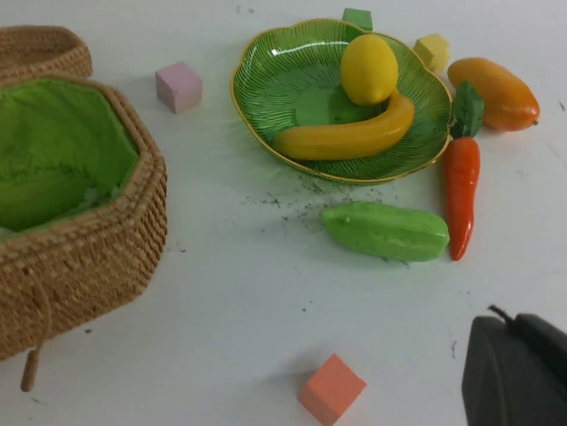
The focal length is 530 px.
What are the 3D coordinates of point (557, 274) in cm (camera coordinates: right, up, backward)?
(27.6, -6.2, -53.2)

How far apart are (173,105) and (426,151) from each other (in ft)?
0.892

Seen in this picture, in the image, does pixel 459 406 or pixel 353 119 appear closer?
pixel 459 406

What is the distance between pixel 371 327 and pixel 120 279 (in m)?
0.220

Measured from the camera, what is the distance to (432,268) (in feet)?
1.710

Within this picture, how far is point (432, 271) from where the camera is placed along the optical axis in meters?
0.520

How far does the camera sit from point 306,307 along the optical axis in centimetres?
47.5

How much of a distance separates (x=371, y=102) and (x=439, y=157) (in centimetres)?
9.8

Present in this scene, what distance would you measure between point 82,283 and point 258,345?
0.494ft

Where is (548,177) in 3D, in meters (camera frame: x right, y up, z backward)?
(0.305, 0.041, -0.609)

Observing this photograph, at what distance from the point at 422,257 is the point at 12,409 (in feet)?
1.149

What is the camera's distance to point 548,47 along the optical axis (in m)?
0.764

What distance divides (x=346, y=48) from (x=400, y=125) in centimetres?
13.8

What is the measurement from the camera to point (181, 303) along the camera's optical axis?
17.89 inches

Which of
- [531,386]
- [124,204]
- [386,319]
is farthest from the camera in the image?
[386,319]

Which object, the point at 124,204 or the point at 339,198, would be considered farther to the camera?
the point at 339,198

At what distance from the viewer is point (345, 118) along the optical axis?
0.602 meters

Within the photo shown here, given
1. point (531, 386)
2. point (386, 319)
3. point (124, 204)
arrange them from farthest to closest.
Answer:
point (386, 319)
point (124, 204)
point (531, 386)

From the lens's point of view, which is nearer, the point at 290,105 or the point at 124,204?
the point at 124,204

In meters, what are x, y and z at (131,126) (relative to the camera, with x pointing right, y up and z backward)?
(-0.111, 0.063, -0.396)

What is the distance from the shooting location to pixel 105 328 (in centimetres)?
42.8

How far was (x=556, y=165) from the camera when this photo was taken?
24.53 inches

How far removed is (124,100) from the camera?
1.365ft
